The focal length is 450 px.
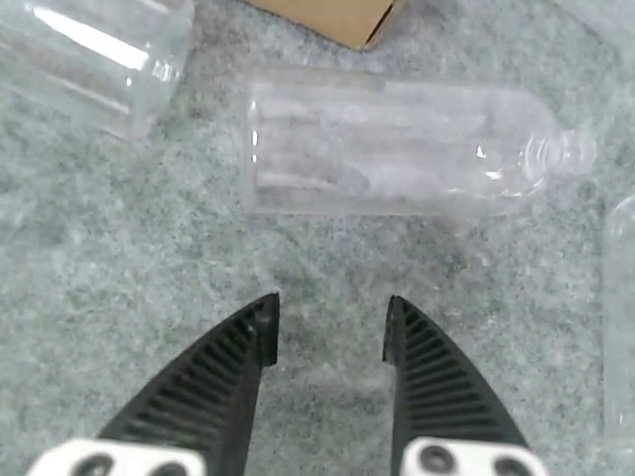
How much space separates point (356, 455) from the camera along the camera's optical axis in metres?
0.143

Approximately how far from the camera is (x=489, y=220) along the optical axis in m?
0.165

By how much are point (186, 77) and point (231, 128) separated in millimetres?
22

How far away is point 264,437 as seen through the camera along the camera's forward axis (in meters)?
0.137

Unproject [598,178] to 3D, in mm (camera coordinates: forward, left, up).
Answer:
(180, -109, 24)

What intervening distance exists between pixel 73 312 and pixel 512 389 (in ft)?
0.478

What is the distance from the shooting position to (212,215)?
0.142 meters

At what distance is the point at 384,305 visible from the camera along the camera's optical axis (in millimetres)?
152

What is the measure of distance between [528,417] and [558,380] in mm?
18

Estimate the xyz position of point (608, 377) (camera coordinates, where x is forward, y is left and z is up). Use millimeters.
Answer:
(170, -107, -53)

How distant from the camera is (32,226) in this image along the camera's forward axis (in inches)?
5.10

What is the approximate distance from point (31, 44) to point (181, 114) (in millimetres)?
48

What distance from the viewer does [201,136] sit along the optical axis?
0.144 metres

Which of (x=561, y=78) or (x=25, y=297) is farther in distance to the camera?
(x=561, y=78)

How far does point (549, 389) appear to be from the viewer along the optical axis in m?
0.163
